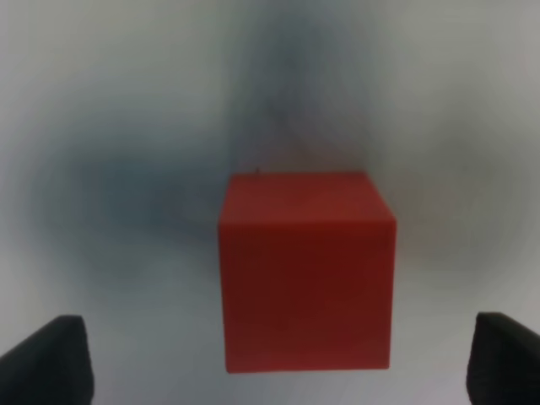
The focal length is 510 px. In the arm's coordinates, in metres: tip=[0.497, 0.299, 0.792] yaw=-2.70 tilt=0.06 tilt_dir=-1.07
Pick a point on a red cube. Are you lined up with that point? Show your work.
Red cube: pixel (305, 270)
Where the gripper would land: (287, 295)
Offset right in the image ≈ 0.004 m
Offset up in the image ≈ 0.007 m
Image right, in the arm's axes = (cos(yaw), sin(yaw)) = (cos(-2.70), sin(-2.70)) = (-0.904, -0.427)
Image up, in the arm's axes = (-sin(yaw), cos(yaw)) = (0.427, -0.904)
Move = offset right × image right + offset up × image up = 0.004 × (-0.904, -0.427) + 0.007 × (0.427, -0.904) = (-0.001, -0.008) m
Target = tip + move = (0.497, 0.299) + (-0.001, -0.008) = (0.496, 0.291) m
Distance to move = √((-0.001)² + (-0.008)²) = 0.008 m
Lined up (within 0.02 m)? 0.008 < 0.02, so yes
